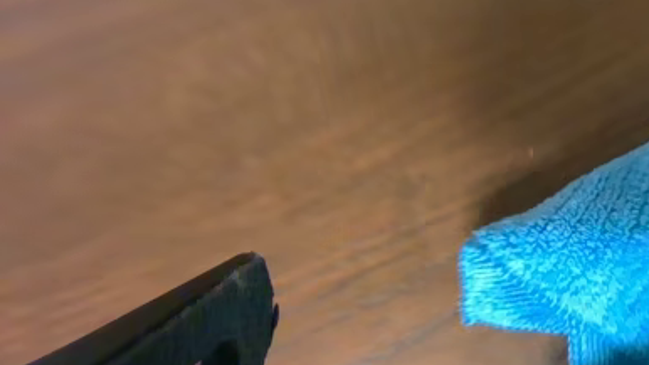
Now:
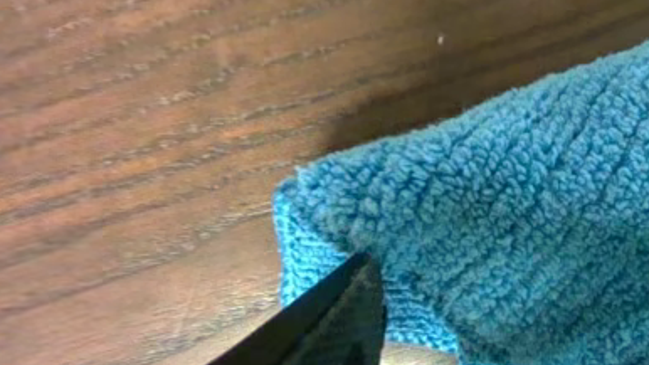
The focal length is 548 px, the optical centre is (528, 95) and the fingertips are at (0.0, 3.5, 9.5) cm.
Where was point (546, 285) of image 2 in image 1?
[617, 281]
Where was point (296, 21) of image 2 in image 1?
[451, 152]
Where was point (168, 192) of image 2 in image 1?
[391, 255]
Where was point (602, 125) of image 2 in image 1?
[631, 189]
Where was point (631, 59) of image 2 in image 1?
[641, 152]
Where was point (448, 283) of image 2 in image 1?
[562, 290]
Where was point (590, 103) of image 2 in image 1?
[624, 179]
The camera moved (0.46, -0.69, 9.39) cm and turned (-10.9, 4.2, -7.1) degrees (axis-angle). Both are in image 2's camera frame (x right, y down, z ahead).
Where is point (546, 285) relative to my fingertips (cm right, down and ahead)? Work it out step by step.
Same point in image 1: (617, 281)
Lens distortion: small
With the camera's turn undone = (617, 281) rotated by (10.9, -4.2, 7.1) degrees = (557, 176)
Parallax in y = 176 - 285 = -109 px
Pixels from centre = 176 - 95 = 81 px
Depth = (focal length · move down - pixels from centre · move ahead) / parallax = (548 · (-0.69) - 81 · 9.39) / (-109) = (-378.12 - 760.59) / (-109) = -1138.71 / (-109) = 10.4 cm
Right of the camera = (x - centre x) · depth / focal length = (546 - 528) · 10.4 / 548 = 0.3 cm
Down from the camera = (y - centre y) · depth / focal length = (285 - 95) · 10.4 / 548 = 3.6 cm
Offset = (right, down, depth) - fingertips = (0.3, 3.6, 10.4) - (0.0, 3.5, 9.5) = (0.3, 0.1, 0.9) cm
Between the fingers? maybe
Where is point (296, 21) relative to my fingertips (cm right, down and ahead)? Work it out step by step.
Same point in image 1: (451, 152)
Lens distortion: small
With the camera's turn undone = (451, 152) rotated by (10.9, -4.2, 7.1) degrees = (409, 35)
Parallax in x = 409 - 296 = 113 px
Pixels from centre = 409 - 528 = -119 px
Depth = (focal length · move right - pixels from centre · move ahead) / parallax = (548 · 0.46 - (-119) · 9.39) / 113 = (252.08 - (-1117.41)) / 113 = 1369.49 / 113 = 12.1 cm
Right of the camera = (x - centre x) · depth / focal length = (296 - 528) · 12.1 / 548 = -5.1 cm
Down from the camera = (y - centre y) · depth / focal length = (21 - 95) · 12.1 / 548 = -1.6 cm
Offset = (right, down, depth) - fingertips = (-5.1, -1.6, 12.1) - (0.0, 3.5, 9.5) = (-5.1, -5.1, 2.6) cm
Between the fingers? no
